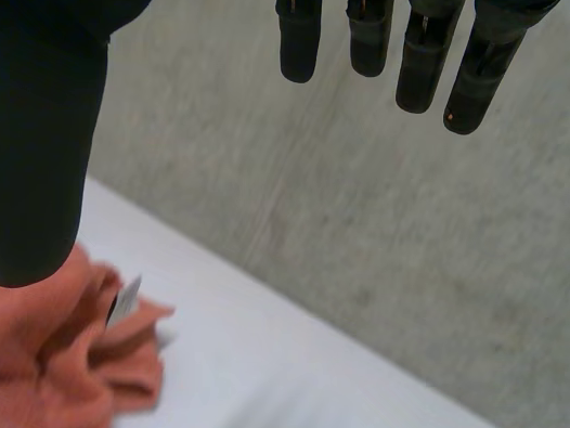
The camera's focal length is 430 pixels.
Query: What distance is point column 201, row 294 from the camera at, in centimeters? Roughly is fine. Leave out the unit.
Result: 62
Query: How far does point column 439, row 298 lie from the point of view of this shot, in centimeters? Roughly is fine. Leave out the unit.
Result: 63
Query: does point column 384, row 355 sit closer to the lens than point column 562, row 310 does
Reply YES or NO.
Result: NO
